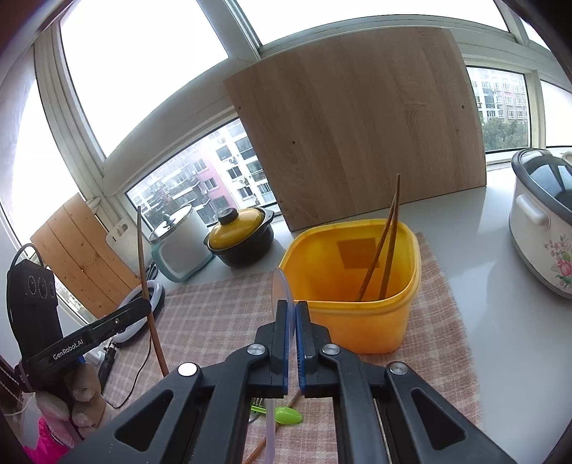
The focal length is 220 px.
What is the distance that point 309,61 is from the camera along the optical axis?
0.324 m

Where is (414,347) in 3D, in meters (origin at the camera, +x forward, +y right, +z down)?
(0.233, 0.166, 0.130)

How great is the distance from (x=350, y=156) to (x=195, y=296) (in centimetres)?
49.6

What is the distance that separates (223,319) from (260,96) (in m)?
0.475

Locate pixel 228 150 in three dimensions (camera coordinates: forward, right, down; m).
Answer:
(0.582, -0.175, -0.287)

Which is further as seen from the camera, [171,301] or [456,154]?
[171,301]

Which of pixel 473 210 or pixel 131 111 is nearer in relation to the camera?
pixel 473 210

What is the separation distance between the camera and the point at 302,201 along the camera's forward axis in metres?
0.511

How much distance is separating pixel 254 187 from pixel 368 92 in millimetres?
432

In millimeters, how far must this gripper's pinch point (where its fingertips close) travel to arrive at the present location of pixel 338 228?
156

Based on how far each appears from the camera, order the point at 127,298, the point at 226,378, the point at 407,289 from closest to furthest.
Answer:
the point at 226,378, the point at 407,289, the point at 127,298

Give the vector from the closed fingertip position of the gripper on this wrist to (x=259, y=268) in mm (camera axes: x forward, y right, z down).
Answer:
(370, -68, 10)

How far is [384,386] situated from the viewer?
0.061 metres

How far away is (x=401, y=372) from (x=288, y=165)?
18.44 inches

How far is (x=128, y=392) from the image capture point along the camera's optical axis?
1.089 feet

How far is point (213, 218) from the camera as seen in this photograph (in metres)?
0.742

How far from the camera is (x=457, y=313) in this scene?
0.228 m

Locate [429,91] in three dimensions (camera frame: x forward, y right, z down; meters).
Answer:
(0.302, 0.302, -0.336)

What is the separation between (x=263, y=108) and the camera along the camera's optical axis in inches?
15.73

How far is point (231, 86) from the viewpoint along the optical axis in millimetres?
375

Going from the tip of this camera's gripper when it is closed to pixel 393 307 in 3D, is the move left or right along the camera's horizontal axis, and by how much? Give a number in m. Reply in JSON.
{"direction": "right", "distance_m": 0.081}

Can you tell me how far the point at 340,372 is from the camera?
0.065 meters

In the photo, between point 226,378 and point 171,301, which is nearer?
point 226,378

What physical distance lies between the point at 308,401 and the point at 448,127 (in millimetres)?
584

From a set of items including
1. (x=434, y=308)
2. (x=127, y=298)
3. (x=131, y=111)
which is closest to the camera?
(x=434, y=308)

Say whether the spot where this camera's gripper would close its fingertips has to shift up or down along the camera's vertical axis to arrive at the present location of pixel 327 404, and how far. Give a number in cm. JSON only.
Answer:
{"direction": "down", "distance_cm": 16.3}

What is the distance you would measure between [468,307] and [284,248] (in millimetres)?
405
